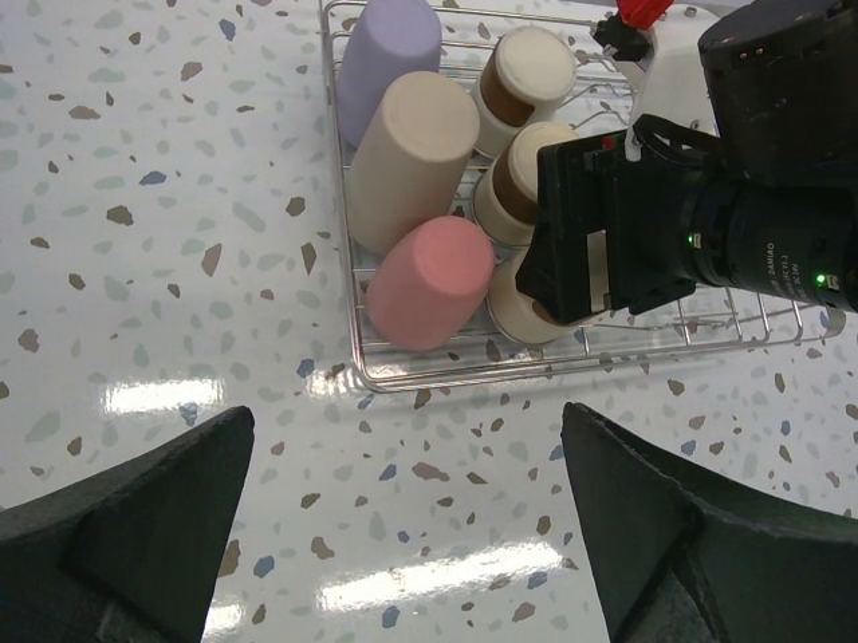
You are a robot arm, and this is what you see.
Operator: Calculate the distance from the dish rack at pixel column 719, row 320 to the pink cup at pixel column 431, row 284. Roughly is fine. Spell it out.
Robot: fourteen inches
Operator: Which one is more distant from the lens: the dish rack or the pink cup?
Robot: the dish rack
